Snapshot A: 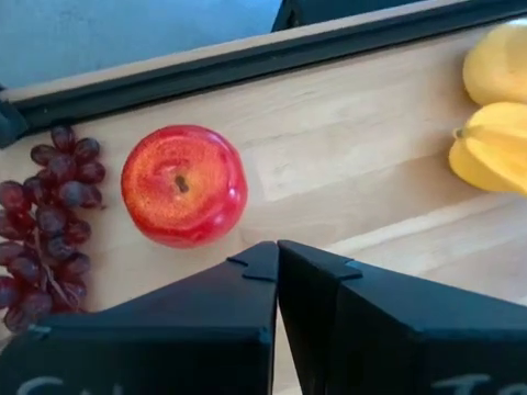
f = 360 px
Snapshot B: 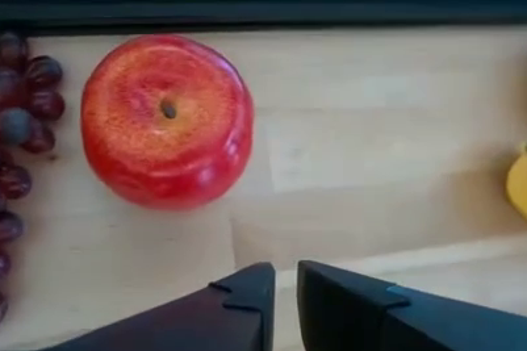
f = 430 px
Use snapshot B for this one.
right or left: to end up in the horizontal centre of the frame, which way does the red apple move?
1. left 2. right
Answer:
2
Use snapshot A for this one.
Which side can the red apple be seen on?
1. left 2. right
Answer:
1
